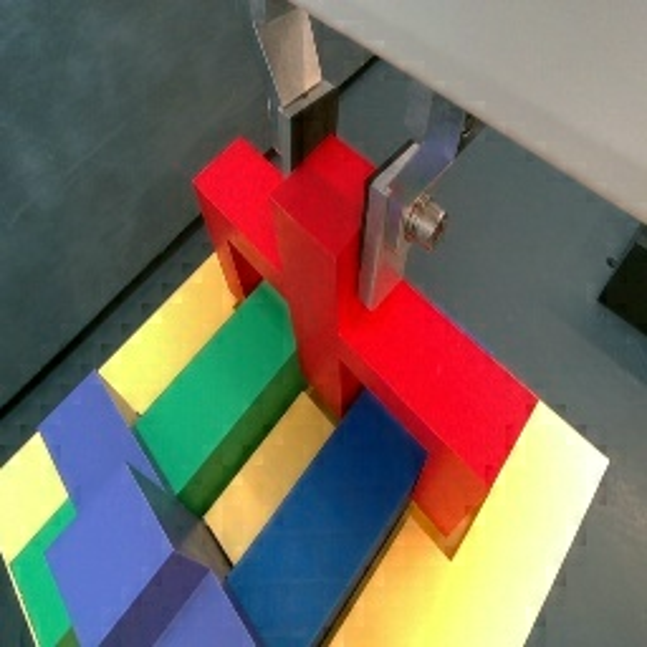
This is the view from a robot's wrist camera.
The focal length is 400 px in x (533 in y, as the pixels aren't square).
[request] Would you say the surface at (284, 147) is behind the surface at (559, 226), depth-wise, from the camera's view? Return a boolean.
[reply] false
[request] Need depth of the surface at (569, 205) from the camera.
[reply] 32.2 cm
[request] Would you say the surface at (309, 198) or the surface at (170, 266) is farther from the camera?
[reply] the surface at (170, 266)
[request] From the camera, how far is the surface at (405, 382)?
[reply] 13.5 cm
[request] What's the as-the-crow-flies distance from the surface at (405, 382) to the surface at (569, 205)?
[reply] 27.2 cm
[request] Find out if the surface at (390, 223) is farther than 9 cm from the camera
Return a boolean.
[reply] true
